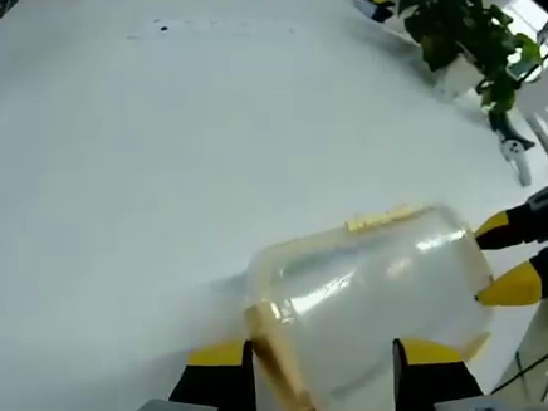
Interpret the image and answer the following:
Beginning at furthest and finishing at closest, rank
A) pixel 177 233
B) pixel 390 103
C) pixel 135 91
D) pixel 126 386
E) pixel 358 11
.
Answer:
pixel 358 11
pixel 390 103
pixel 135 91
pixel 177 233
pixel 126 386

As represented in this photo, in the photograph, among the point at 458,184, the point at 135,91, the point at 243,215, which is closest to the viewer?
the point at 243,215

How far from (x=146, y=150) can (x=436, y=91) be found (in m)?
0.567

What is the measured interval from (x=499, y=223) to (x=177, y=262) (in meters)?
0.259

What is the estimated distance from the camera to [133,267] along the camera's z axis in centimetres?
16.6

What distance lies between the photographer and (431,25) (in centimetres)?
40.5

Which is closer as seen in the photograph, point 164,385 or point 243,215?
point 164,385

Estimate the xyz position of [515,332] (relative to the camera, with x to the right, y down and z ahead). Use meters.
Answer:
(0.340, 0.186, 0.232)

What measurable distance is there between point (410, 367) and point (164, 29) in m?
0.443

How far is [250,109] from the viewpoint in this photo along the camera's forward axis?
267mm

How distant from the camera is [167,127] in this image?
0.227 metres

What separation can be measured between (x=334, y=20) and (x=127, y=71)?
47.1 centimetres

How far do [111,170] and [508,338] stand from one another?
498 millimetres

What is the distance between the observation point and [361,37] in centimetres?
49.2

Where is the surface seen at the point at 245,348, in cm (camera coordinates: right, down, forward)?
(-1.4, 5.7, 9.7)

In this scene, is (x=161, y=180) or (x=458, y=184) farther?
(x=458, y=184)

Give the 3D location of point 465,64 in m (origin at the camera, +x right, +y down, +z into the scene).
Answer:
(0.373, -0.301, 0.386)

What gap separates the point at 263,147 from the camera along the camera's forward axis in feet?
0.812

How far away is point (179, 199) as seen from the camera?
20.0cm

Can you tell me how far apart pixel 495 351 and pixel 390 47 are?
0.665m

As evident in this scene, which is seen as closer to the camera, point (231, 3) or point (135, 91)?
point (135, 91)

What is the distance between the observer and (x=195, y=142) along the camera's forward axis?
228 mm

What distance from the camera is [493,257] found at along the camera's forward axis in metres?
0.283
